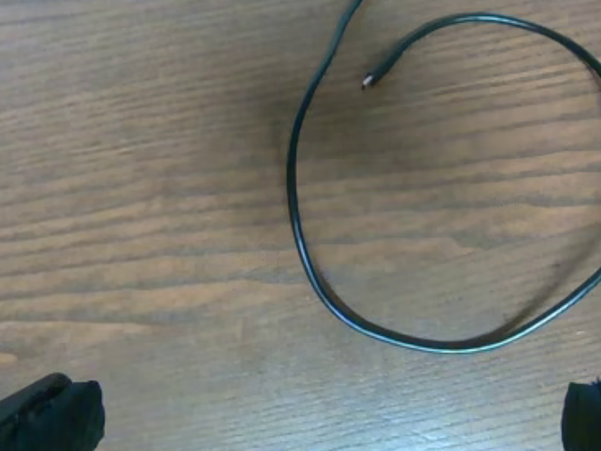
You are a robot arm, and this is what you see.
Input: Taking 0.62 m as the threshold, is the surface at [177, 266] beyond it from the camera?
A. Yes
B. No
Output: B.
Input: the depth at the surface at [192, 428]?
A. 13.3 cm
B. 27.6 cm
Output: B.
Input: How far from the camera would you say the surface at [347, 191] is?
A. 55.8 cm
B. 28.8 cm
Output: B.
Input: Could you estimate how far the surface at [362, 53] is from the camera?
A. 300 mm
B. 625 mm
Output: A.
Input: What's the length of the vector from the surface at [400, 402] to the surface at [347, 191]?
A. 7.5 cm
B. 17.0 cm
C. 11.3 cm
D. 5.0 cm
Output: C.
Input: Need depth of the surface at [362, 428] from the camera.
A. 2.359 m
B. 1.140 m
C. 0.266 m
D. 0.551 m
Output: C.
